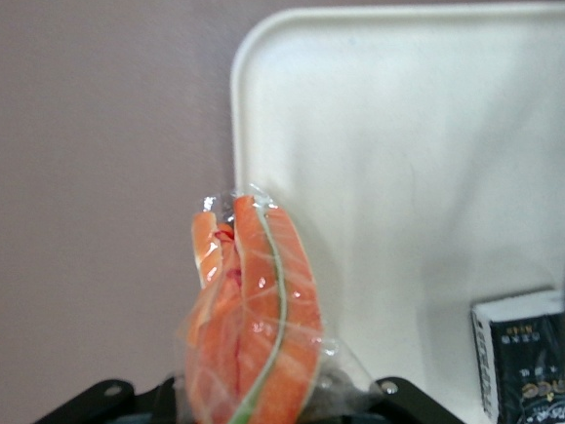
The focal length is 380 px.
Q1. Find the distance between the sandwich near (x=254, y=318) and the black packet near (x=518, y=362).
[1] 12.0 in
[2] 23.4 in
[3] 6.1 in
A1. [3]

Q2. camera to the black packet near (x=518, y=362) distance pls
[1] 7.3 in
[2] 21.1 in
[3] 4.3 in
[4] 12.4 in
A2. [1]

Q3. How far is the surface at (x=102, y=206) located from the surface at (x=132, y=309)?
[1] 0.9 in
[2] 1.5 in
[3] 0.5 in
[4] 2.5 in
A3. [4]

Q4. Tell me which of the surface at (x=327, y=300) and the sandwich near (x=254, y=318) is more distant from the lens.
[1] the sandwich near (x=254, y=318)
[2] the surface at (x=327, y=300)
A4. [2]

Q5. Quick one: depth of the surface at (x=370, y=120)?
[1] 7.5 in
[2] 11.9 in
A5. [1]

